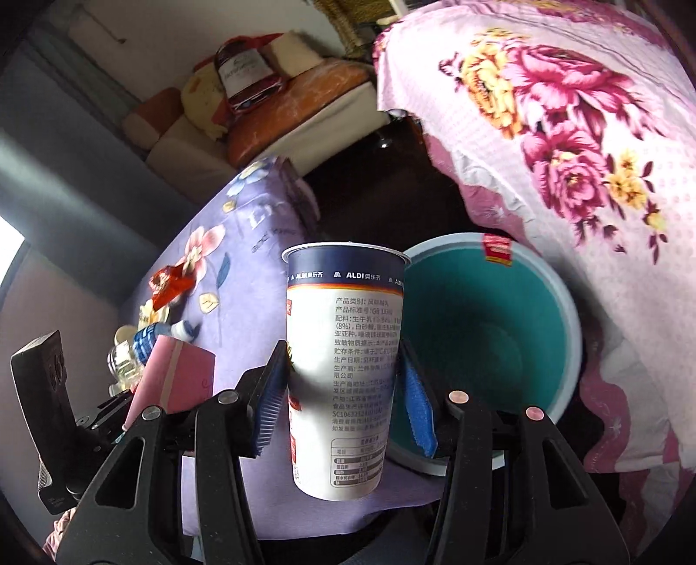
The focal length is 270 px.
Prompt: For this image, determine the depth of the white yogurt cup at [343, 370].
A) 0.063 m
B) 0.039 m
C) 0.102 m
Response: C

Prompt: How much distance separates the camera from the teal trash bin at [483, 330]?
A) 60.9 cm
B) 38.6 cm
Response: B

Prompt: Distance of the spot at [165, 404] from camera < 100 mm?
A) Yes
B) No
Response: B

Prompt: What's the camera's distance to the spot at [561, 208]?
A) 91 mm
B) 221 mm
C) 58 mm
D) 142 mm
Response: B

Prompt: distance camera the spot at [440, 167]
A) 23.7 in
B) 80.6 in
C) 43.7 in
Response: A

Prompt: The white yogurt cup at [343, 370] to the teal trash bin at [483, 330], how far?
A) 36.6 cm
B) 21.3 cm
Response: A

